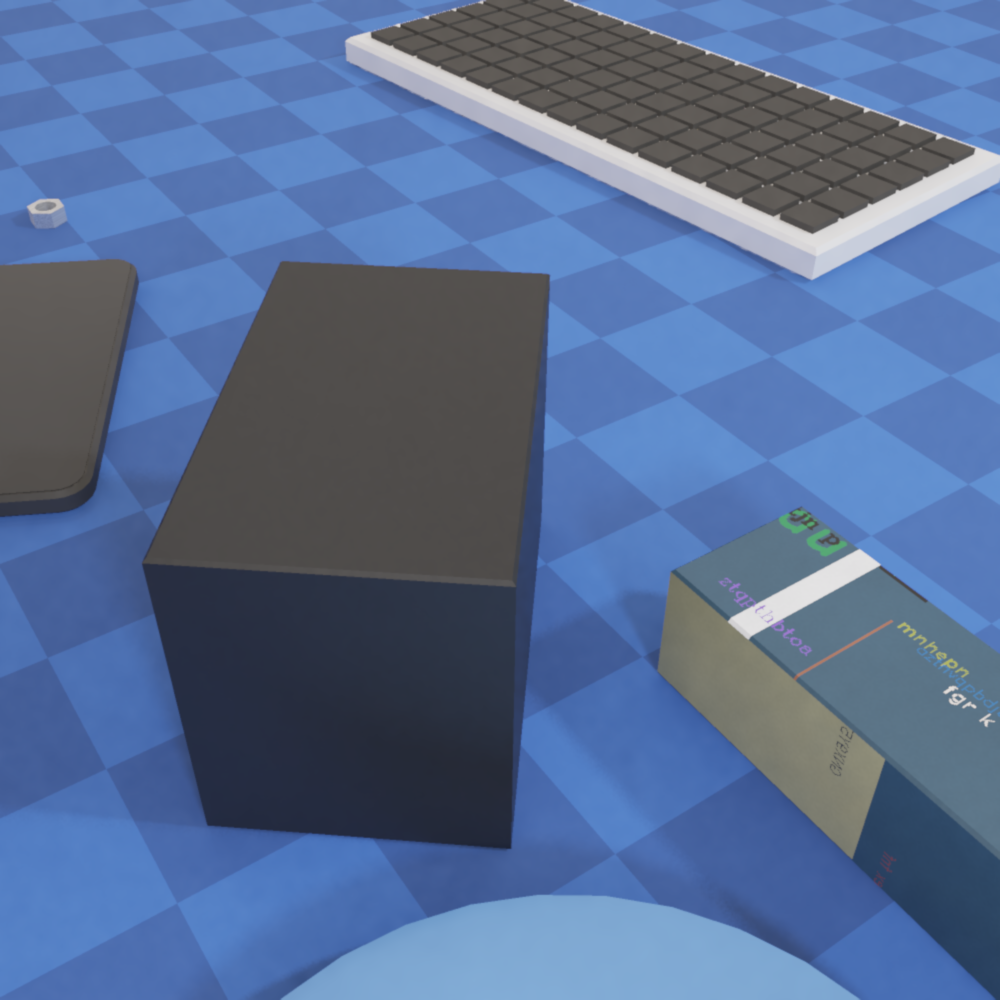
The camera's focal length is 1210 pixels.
Q1. How much distance separates the camera from the spot at pixel 890,577?
A1. 28.4 centimeters

Q2. How much distance separates the camera from the nut located at 47,213?
A2. 48.8 centimeters

Q3. How much distance separates the camera from the keyboard located at 683,127?
A3. 53.2 centimeters

Q4. How much distance separates the camera from the box located at 363,556?
A4. 22.2 centimeters

Q5. How much distance separates the camera from the spot at pixel 290,667?
A5. 23.6 centimeters

Q6. How much distance separates the camera from the spot at pixel 749,749?
A6. 28.5 centimeters

